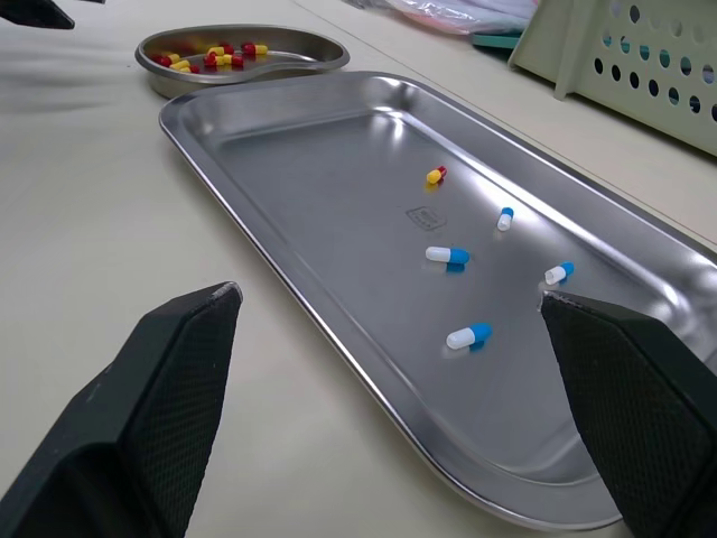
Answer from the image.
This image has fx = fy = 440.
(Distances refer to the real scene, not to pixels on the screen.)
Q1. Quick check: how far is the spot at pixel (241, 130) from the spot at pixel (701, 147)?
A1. 0.397 meters

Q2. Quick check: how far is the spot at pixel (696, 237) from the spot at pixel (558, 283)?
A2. 0.136 meters

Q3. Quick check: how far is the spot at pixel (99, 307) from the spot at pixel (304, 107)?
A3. 0.214 meters

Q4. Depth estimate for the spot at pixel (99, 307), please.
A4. 0.175 meters

